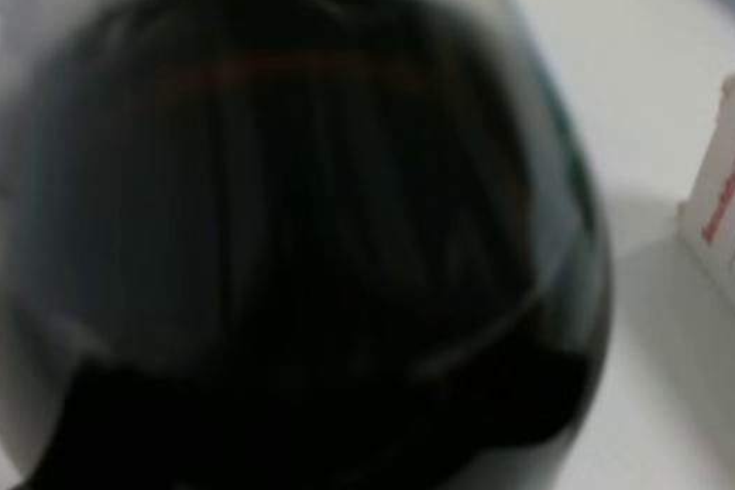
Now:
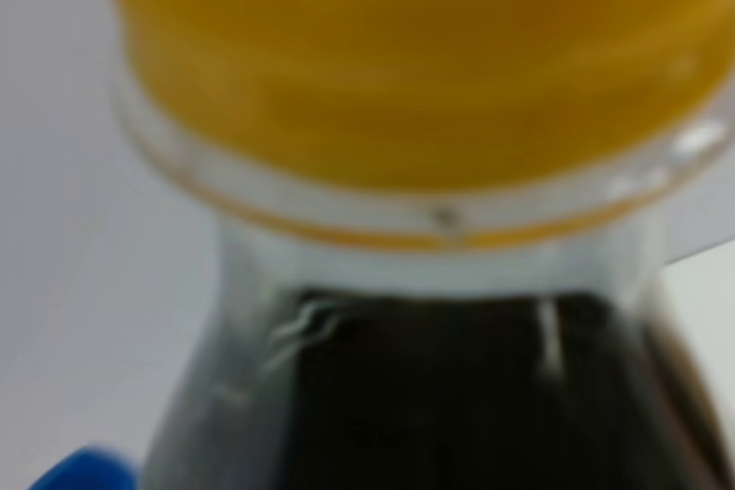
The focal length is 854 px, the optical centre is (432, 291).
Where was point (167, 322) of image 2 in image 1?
out of view
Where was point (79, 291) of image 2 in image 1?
out of view
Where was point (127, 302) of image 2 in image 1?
out of view
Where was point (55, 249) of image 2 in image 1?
out of view
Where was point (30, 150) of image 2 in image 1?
out of view
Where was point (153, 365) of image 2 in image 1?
out of view
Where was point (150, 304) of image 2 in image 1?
out of view
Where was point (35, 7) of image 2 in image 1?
out of view
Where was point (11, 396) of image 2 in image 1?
out of view
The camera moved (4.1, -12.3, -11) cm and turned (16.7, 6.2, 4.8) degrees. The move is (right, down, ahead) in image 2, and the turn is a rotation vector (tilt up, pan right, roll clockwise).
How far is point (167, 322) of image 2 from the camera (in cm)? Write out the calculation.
Same point in image 1: out of view, so can't triangulate
Depth ≈ 46.6 cm
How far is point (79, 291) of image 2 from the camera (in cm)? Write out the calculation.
Same point in image 1: out of view, so can't triangulate
Depth ≈ 42.3 cm
